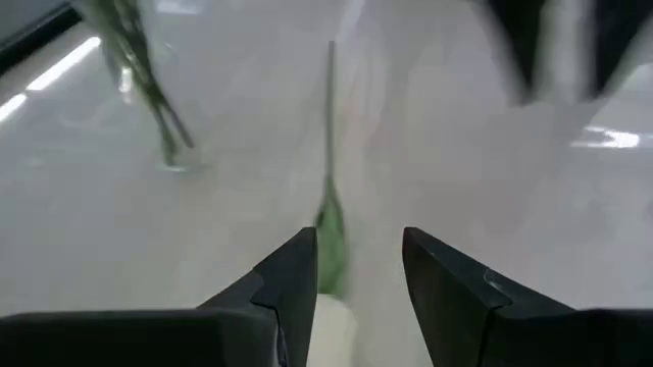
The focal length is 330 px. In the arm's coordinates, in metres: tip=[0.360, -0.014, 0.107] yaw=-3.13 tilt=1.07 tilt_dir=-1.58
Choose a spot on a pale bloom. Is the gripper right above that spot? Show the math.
Pale bloom: at (332, 326)
Going straight down, the gripper lands at: (343, 335)
Gap right in the picture ~ -0.006 m
Gap up in the picture ~ 0.004 m
Picture right, in the arm's axes = (cos(yaw), sin(yaw)) = (cos(-3.13), sin(-3.13)) = (-1.000, -0.012)
Picture up, in the arm's axes = (-sin(yaw), cos(yaw)) = (0.012, -1.000)
Move = gap right * picture right + gap up * picture up = -0.006 * (-1.000, -0.012) + 0.004 * (0.012, -1.000) = (0.006, -0.004) m
Target = tip + move = (0.360, -0.014) + (0.006, -0.004) = (0.366, -0.018) m
Length of the move = sqrt(0.006**2 + (-0.004)**2) = 0.007 m
Lined up (within 0.02 m)? 0.007 < 0.02, so yes
